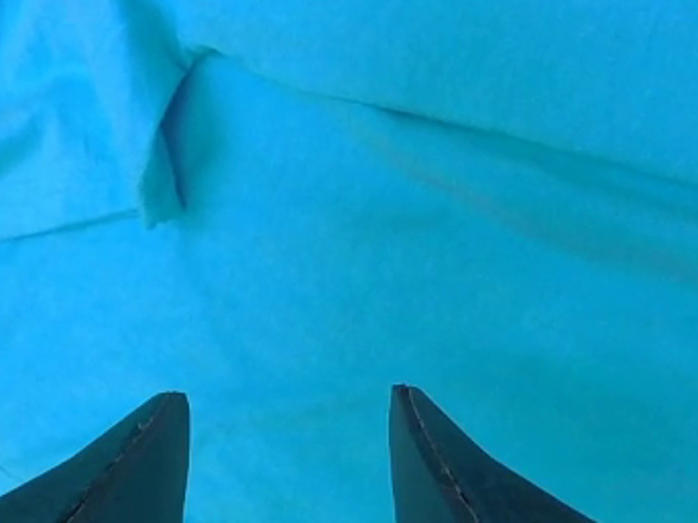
(1) The point at [224, 281] vs the point at [526, 489]: is the first one nearer the camera? (Y/N)
Solution: N
(2) Please give distance of the point at [489, 304] from the point at [497, 379].
Solution: 2.3 centimetres
(3) How far does the point at [644, 263] lie from the point of view of this shot?
Solution: 21.9 centimetres
(4) Work out how far the point at [660, 265] is from the camera's viewpoint.
Solution: 21.7 centimetres
(5) How far off is the point at [489, 304] from whoever took this picture?
Solution: 23.7 centimetres
(6) Please report the distance between the lens and the point at [326, 55].
Solution: 24.1 centimetres
(7) what is distance of the point at [497, 379] to the camera
Solution: 24.0 centimetres
(8) How far apart are the point at [526, 489] and the point at [224, 281] in real space, point to point?
Solution: 18.7 centimetres
